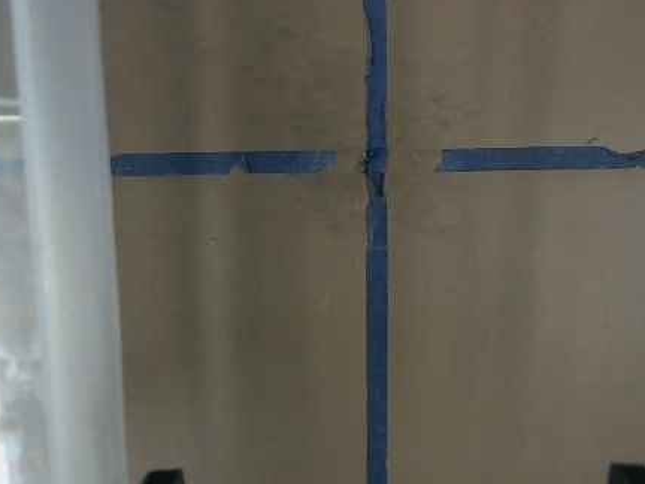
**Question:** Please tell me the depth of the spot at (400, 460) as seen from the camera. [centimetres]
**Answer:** 33.9cm from the camera.

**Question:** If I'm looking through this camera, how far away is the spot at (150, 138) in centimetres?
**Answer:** I'd estimate 30.5cm.

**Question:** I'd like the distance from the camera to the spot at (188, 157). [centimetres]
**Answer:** Roughly 30.7cm.

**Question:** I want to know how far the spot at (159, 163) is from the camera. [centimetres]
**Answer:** It's about 30.8cm away.

